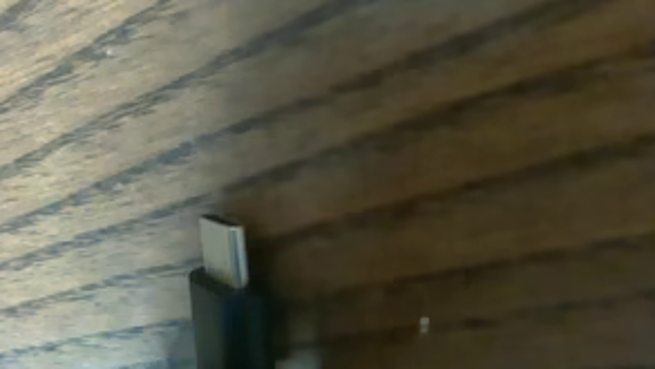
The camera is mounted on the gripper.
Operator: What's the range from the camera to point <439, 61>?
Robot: 7.1cm or so.
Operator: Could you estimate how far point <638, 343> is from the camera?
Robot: It's roughly 7.6cm from the lens.
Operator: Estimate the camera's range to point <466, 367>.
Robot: Around 8.4cm.
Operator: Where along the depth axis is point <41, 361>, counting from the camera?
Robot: About 11.3cm from the camera.
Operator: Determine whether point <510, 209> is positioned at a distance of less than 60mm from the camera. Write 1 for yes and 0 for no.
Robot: 0
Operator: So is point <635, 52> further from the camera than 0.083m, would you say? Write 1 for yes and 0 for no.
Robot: 0
